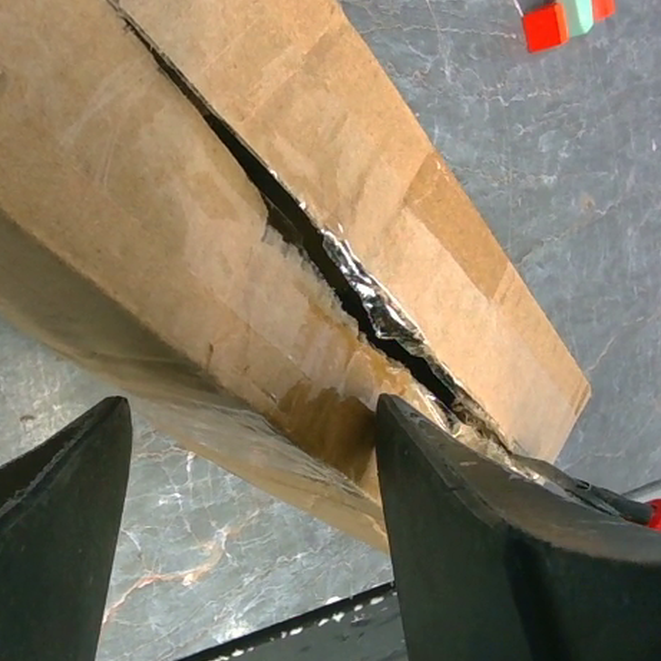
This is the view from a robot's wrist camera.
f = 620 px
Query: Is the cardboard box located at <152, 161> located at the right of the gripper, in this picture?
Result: Nope
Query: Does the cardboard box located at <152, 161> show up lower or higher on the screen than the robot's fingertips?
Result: In the picture, the cardboard box located at <152, 161> appears higher than the robot's fingertips.
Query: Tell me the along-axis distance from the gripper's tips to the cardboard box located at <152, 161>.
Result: Still 0.008 metres.
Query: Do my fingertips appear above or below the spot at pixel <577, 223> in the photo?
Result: In the photo, the fingertips are below the spot at pixel <577, 223>.
